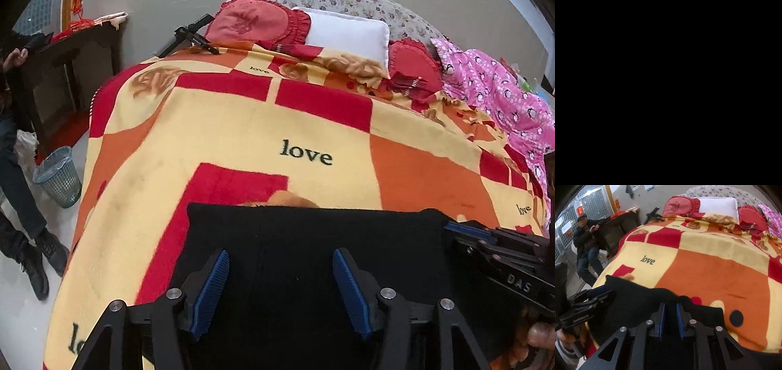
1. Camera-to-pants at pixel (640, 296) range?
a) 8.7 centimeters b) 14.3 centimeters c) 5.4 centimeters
b
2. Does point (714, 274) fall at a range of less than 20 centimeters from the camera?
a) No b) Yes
b
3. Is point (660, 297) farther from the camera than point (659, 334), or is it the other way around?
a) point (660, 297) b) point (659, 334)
a
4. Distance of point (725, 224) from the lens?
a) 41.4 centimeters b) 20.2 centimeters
a
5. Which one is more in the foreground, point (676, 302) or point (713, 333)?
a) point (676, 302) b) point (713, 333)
b
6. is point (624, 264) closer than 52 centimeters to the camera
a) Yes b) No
a
